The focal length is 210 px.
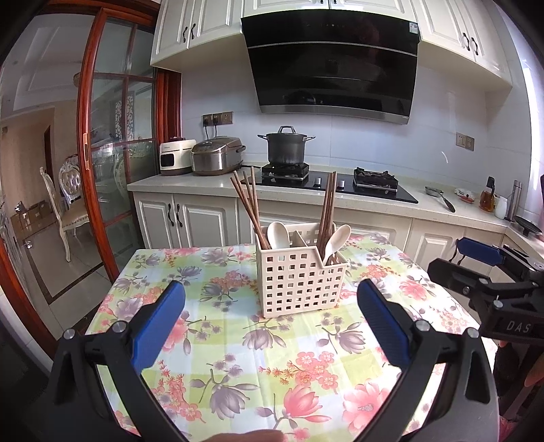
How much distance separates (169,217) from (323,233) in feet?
3.169

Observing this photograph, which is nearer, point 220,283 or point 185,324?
point 185,324

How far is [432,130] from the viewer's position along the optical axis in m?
0.950

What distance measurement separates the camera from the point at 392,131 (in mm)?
1058

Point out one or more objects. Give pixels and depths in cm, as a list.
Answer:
- basket (299, 272): 31.7 cm

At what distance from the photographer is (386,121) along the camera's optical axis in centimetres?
98.4

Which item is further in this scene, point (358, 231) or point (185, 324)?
point (358, 231)

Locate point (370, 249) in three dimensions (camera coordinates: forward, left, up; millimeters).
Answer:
(586, -301, -77)

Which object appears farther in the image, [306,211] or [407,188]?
[407,188]

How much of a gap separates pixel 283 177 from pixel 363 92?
0.673m

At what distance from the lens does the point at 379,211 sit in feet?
2.331

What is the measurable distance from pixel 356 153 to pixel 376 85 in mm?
464

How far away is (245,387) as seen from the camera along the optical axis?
0.226 metres

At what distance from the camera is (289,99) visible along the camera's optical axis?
1.064m

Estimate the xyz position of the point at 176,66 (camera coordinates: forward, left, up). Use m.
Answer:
(1.113, 0.698, 1.167)

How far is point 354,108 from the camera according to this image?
0.996 m

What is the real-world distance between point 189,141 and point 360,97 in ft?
3.512

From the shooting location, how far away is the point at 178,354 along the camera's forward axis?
0.264 metres
